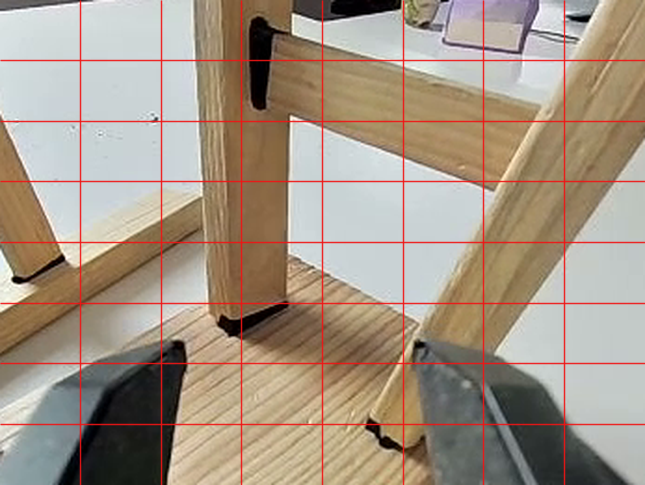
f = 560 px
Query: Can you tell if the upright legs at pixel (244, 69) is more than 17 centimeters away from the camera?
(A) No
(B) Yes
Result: (B) Yes
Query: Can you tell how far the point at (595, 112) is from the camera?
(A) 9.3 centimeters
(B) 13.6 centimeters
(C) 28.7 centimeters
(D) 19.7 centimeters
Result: (B) 13.6 centimeters
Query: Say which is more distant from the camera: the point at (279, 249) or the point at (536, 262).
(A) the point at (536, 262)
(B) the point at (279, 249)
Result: (B) the point at (279, 249)
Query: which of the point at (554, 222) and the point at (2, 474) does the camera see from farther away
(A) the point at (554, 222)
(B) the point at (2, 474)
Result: (A) the point at (554, 222)
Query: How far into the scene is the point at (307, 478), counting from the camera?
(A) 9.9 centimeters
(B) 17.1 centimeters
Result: (B) 17.1 centimeters
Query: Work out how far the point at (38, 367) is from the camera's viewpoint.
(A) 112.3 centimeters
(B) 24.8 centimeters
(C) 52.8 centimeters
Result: (B) 24.8 centimeters
